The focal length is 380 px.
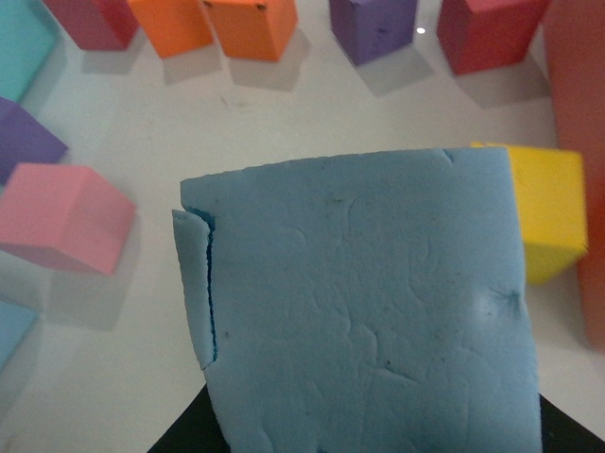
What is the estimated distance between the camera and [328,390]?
0.061 metres

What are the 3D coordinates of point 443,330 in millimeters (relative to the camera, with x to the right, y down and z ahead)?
(23, 16, 61)

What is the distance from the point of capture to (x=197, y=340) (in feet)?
0.218

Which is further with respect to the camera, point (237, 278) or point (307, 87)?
point (307, 87)

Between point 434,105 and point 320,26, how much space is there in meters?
0.151

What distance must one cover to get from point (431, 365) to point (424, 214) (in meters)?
0.025

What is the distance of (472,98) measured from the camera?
0.320 meters

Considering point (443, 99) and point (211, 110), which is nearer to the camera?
point (443, 99)

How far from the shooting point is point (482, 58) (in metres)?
0.315

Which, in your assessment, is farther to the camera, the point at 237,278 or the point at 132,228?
the point at 132,228

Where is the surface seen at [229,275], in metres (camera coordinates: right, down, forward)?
(-0.013, 0.008, 0.067)

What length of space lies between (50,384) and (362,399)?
298 mm

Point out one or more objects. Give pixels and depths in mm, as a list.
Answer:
- yellow cube (544, 212): 199 mm

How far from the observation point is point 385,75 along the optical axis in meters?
0.345

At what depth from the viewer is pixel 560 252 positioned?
196 millimetres

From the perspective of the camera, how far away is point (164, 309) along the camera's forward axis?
28.2 cm

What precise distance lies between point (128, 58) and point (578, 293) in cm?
46.4

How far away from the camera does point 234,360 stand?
6.5cm
